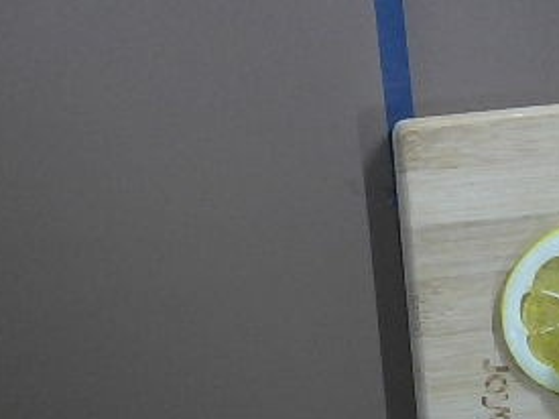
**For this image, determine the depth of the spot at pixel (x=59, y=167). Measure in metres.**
0.336

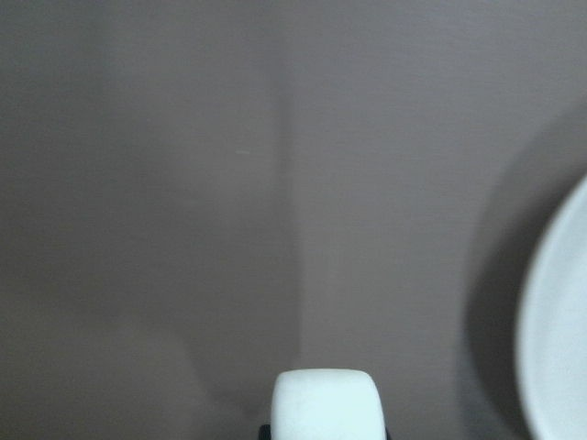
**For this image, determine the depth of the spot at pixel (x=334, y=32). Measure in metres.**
0.196

